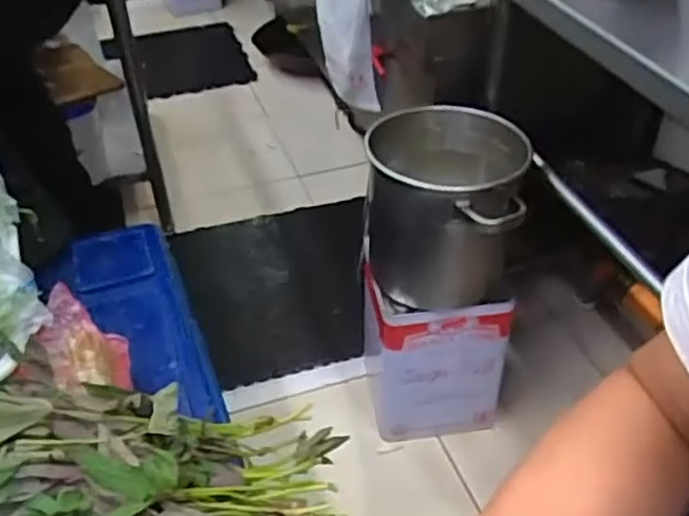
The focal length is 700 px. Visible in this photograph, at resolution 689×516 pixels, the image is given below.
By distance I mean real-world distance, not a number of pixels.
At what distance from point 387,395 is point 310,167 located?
37.68 inches

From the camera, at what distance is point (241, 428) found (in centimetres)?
77.8

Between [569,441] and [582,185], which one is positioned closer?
[569,441]

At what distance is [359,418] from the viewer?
145.6 cm

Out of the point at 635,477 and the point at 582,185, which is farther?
the point at 582,185

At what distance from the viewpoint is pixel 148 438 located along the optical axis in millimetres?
677

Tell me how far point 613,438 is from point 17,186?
92.4 centimetres

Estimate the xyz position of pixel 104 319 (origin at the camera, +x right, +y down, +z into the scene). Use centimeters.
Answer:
(-31.2, 8.0, 91.4)

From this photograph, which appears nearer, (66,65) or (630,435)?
(630,435)

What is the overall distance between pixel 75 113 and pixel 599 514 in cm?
141.9

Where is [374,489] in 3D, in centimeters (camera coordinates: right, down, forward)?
(5.7, 43.5, 132.7)

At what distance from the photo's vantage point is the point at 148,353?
87.9 cm

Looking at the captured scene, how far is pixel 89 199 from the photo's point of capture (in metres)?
1.724

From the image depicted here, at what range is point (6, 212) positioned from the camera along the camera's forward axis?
88.2cm

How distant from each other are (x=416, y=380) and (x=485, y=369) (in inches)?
5.12

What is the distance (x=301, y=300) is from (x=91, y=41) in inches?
56.96

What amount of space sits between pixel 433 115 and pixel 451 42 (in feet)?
0.416

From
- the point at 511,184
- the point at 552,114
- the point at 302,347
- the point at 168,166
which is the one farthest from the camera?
the point at 168,166

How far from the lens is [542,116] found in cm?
137.6

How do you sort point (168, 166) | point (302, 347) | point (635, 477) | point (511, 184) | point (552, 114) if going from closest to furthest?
point (635, 477), point (511, 184), point (552, 114), point (302, 347), point (168, 166)

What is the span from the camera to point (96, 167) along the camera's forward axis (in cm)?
171.1

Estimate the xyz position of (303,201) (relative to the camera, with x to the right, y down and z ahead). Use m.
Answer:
(-0.119, -0.165, 2.061)

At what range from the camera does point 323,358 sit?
62.41 inches
